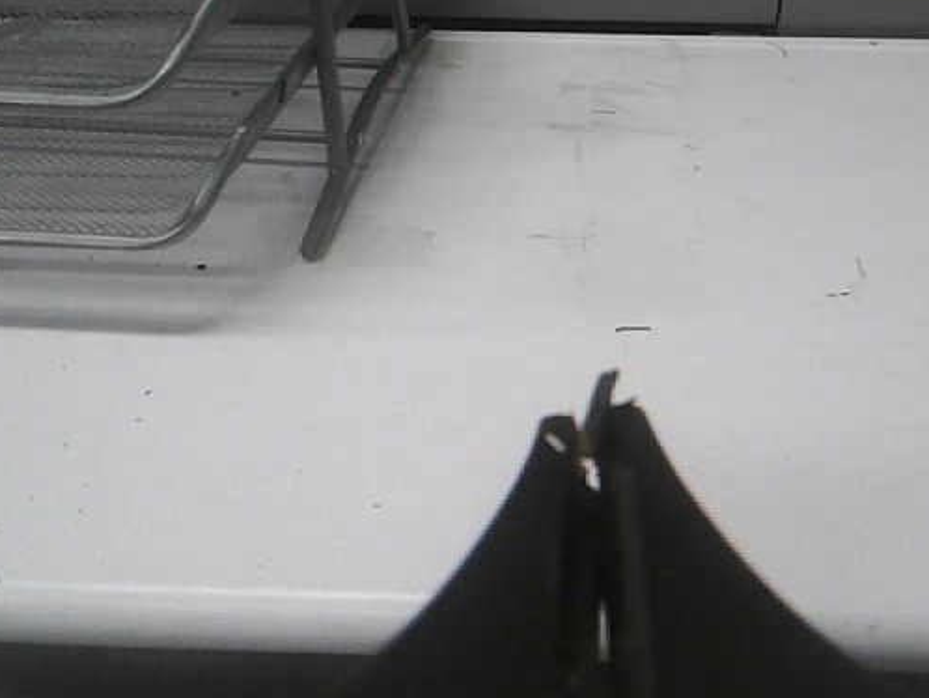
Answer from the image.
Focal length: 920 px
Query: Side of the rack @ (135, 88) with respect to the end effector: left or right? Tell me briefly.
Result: Left, as far as I can tell.
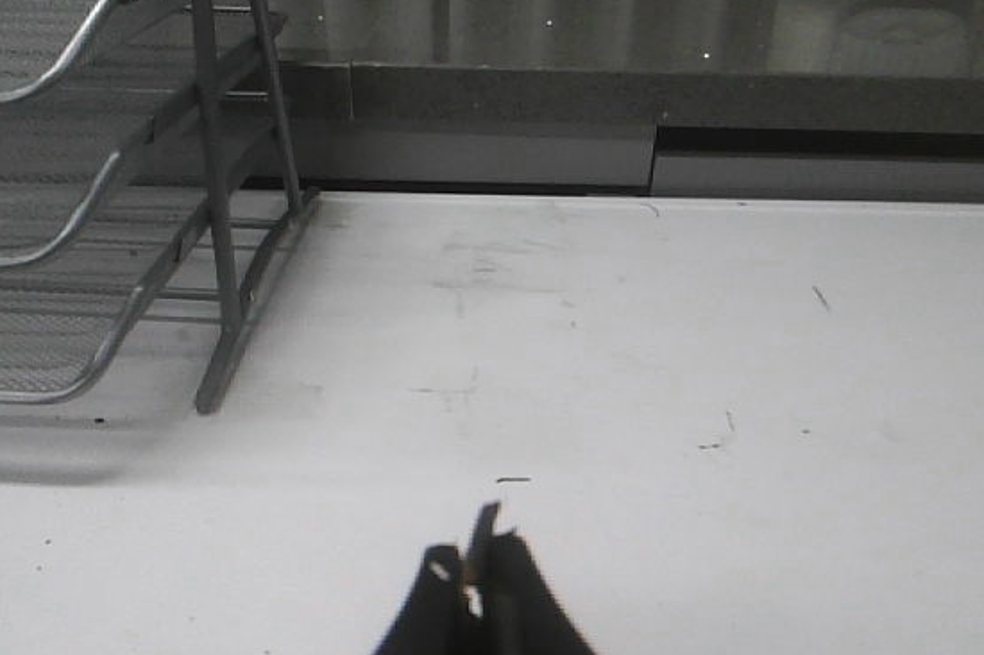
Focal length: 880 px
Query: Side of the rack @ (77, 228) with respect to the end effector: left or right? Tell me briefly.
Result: Left, as far as I can tell.
